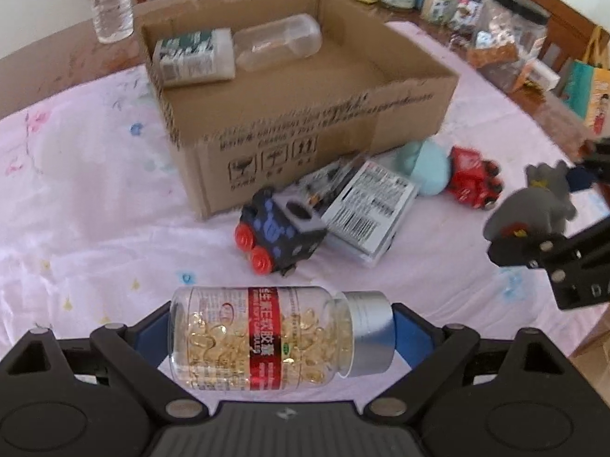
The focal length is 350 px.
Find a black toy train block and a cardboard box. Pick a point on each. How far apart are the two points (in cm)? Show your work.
Black toy train block: pixel (278, 231), depth ≈ 20.2 cm
Cardboard box: pixel (332, 118), depth ≈ 23.3 cm
Offset in the image plane ≈ 8.6 cm
Depth offset = 23.3 − 20.2 = 3.1 cm
Total distance = √(offset in the image plane² + depth offset²) = √(8.6² + 3.1²) = 9.1 cm
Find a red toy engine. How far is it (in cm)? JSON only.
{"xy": [475, 183], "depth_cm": 26.6}
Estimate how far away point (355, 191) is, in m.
0.254
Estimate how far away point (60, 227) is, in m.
0.239
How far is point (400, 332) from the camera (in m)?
0.123
